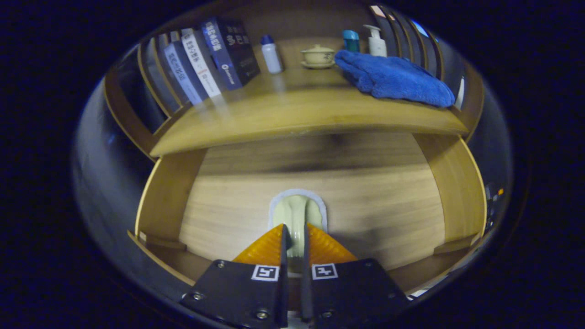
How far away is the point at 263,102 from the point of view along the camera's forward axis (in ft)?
0.620

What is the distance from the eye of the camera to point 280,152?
0.960ft

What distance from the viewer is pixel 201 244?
19.5 cm

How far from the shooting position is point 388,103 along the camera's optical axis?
151 millimetres

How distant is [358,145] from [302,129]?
179 mm

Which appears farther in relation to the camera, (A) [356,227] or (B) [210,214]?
(B) [210,214]

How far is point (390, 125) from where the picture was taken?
129 mm

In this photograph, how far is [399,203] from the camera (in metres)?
0.191

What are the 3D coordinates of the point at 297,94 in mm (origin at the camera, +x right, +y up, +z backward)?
(2, 125, -189)

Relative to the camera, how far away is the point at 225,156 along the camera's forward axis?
12.41 inches

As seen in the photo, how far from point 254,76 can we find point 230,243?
16.86 inches

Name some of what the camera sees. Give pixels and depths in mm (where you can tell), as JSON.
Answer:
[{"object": "saucer", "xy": [317, 66], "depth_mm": 258}, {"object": "blue cap", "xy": [267, 39]}, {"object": "pale cream handle", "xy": [297, 211]}, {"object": "teal container", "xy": [351, 40]}, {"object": "blue towel", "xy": [393, 80], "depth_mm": 120}, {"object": "pump bottle", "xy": [377, 41]}]

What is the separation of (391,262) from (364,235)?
70mm

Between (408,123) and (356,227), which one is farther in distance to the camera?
(356,227)

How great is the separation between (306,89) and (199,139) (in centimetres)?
17.4

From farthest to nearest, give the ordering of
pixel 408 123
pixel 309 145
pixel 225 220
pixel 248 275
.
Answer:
pixel 309 145 > pixel 225 220 > pixel 408 123 > pixel 248 275

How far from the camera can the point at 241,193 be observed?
247mm

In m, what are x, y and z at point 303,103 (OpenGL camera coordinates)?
(0.010, 0.094, -0.168)
